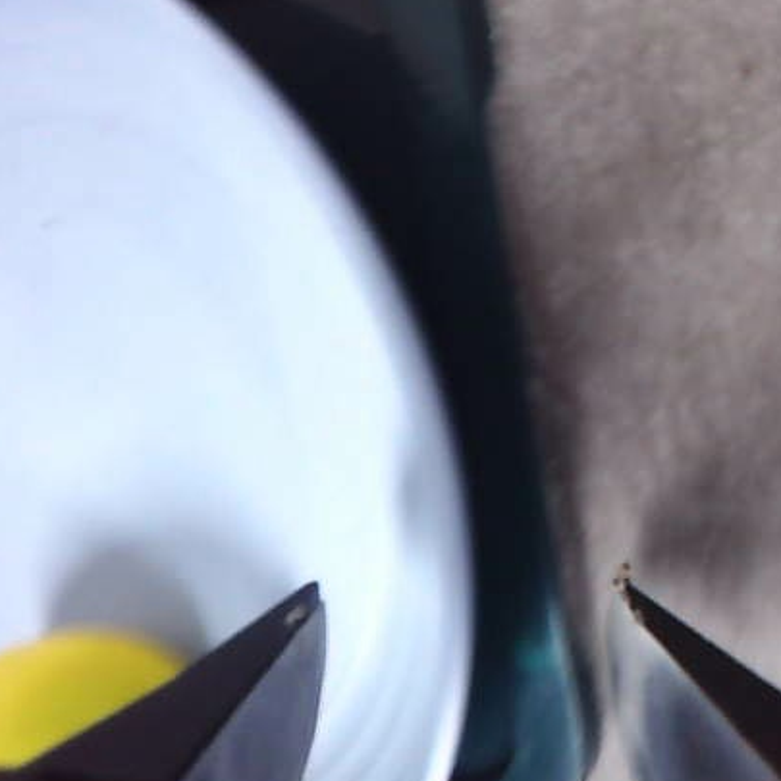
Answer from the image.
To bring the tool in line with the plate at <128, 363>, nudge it left.
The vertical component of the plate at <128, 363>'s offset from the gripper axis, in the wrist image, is 2 cm up.
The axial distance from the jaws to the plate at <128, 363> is 7 cm.
